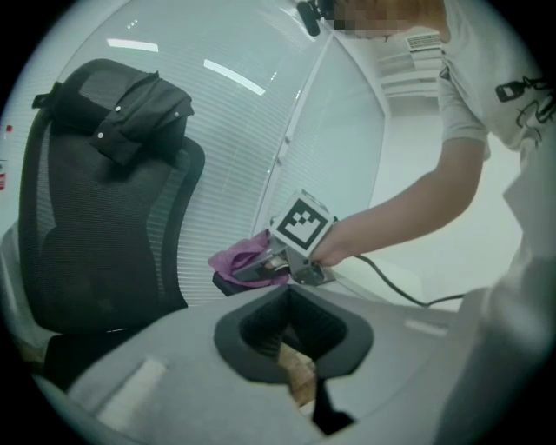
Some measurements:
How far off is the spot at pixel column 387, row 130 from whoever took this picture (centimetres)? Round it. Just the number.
111

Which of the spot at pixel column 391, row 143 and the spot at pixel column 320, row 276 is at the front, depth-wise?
spot at pixel column 320, row 276

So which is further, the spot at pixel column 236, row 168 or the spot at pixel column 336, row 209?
spot at pixel column 336, row 209

